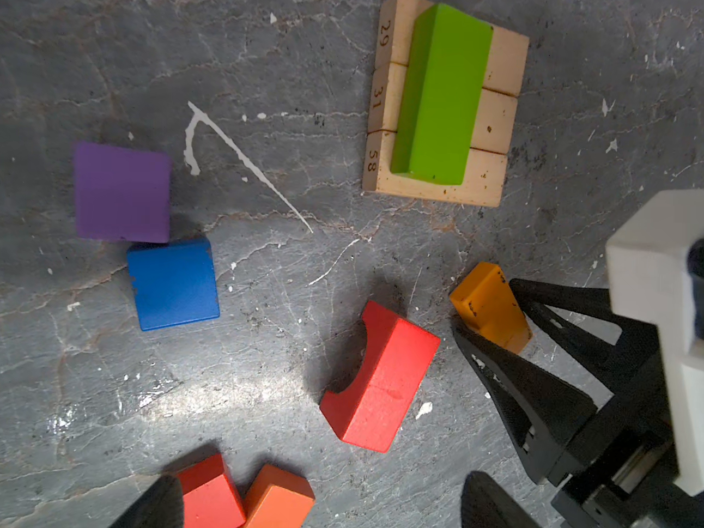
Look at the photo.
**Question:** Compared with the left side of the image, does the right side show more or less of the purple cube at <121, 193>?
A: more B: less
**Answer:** B

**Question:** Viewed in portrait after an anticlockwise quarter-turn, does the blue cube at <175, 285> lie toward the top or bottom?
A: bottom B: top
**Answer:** A

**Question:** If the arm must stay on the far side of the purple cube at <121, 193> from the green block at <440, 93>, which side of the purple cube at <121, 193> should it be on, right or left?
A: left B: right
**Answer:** A

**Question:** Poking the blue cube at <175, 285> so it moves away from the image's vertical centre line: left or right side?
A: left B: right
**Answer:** B

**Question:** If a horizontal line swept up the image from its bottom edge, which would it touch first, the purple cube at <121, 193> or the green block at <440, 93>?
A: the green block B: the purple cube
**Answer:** B

